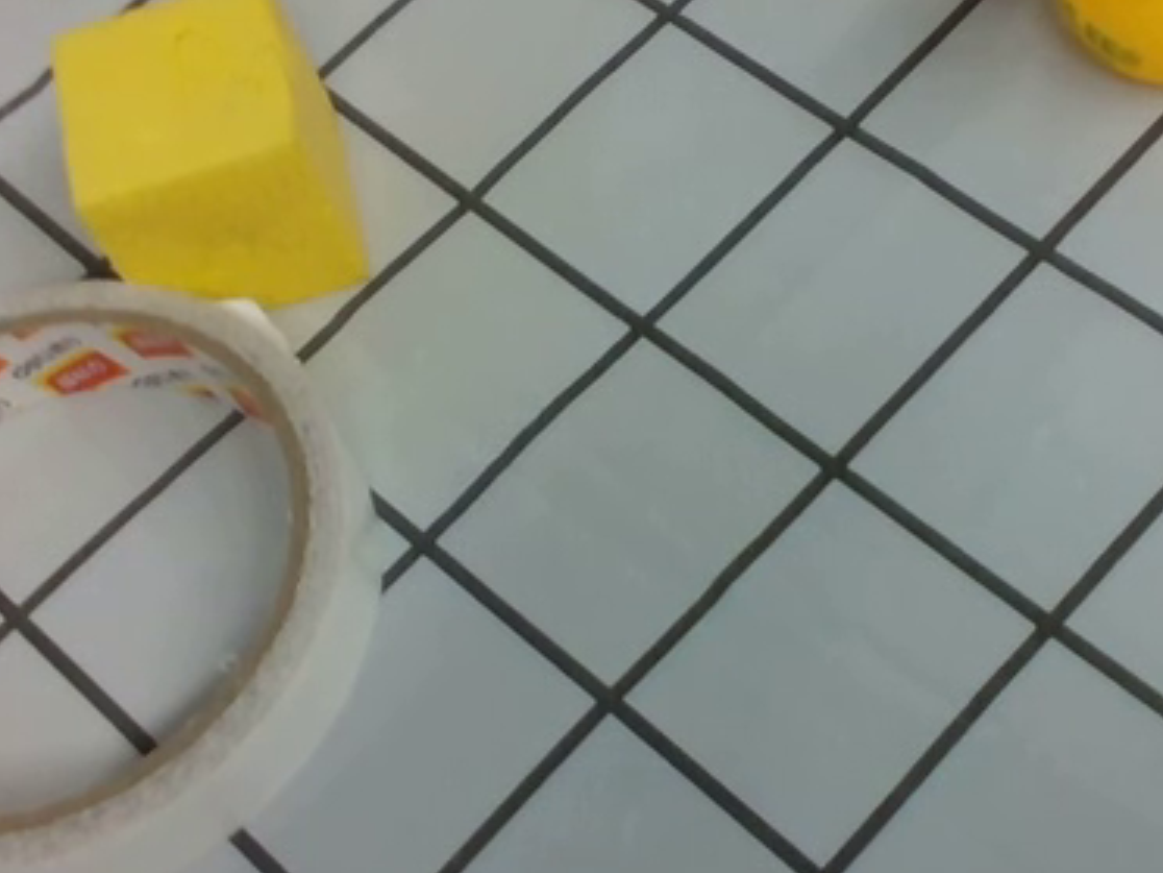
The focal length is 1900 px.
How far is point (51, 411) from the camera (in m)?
0.295
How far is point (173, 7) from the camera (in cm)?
28.6
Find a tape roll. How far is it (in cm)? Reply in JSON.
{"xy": [76, 342], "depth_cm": 28.5}
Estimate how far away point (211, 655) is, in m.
0.273
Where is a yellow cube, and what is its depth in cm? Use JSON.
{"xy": [207, 170], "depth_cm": 27.0}
